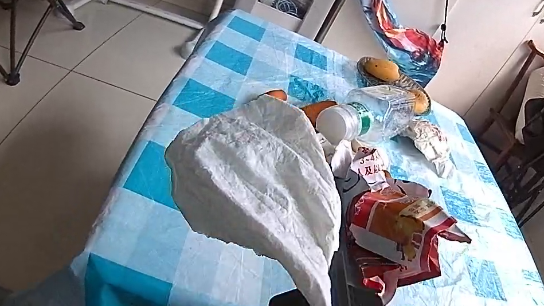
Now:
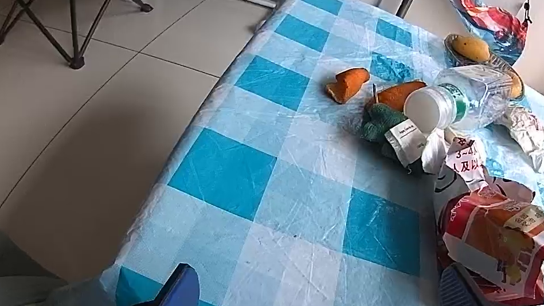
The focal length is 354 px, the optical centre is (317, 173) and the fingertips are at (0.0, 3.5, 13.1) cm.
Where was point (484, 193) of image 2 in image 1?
[384, 192]
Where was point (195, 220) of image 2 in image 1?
[147, 216]
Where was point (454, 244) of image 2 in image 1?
[359, 233]
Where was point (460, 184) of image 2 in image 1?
[362, 184]
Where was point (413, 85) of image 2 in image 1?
[325, 104]
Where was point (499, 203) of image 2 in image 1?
[397, 199]
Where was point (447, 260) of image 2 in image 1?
[354, 246]
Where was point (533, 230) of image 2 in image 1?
[424, 216]
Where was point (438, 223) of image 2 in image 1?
[345, 217]
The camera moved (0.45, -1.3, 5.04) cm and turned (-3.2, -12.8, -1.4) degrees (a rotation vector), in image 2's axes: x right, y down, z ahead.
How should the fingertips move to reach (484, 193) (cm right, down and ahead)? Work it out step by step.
Same point in image 1: (384, 192)
Lens distortion: too large to triangulate
Estimated depth ≈ 22.6 cm
Right of the camera ≈ 11.5 cm
Down from the camera ≈ 1.4 cm
From the fingertips = (right, down, depth) - fingertips = (11.5, 1.4, 22.6) - (0.0, 3.5, 13.1) = (11.5, -2.1, 9.5) cm
Between the fingers? no
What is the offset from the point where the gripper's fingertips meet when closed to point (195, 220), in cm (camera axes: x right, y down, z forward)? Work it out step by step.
Same point in image 1: (147, 216)
Lens distortion: too large to triangulate
Estimated depth ≈ 19.0 cm
Right of the camera ≈ -6.9 cm
Down from the camera ≈ 2.6 cm
From the fingertips = (right, down, depth) - fingertips = (-6.9, 2.6, 19.0) - (0.0, 3.5, 13.1) = (-6.9, -0.9, 5.9) cm
Between the fingers? no
